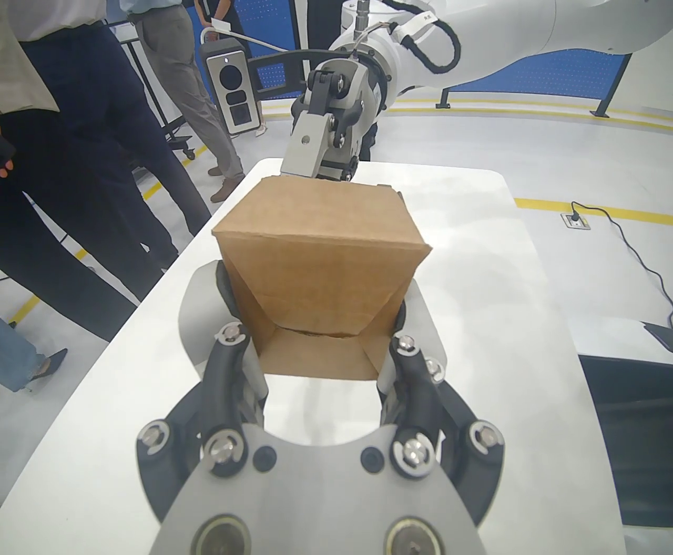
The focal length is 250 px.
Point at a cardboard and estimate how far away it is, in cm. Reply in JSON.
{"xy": [321, 260], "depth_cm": 9.0}
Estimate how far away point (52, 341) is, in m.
1.139
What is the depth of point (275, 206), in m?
0.101
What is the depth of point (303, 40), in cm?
228.5
